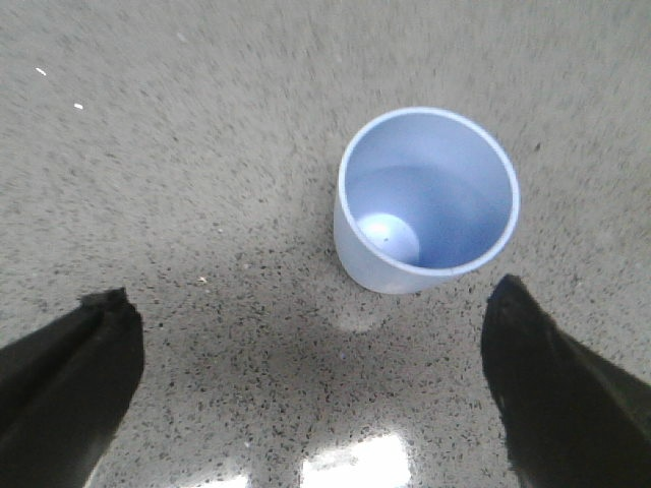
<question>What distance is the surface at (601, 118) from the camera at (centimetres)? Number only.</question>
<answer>35.7</answer>
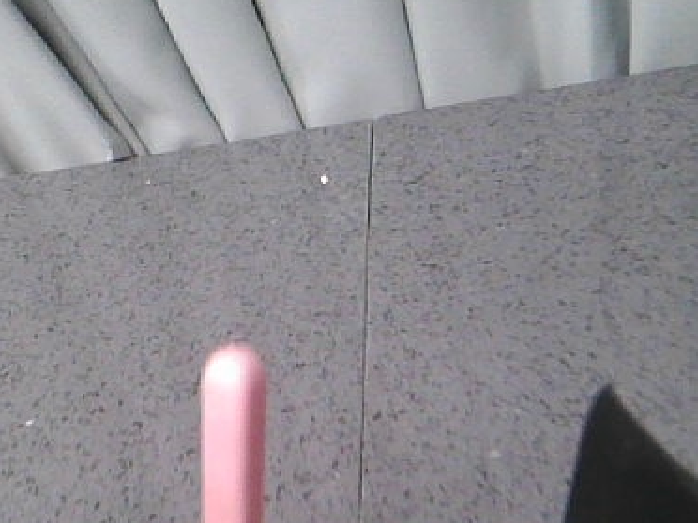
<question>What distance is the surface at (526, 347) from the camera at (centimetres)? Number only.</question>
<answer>39.1</answer>
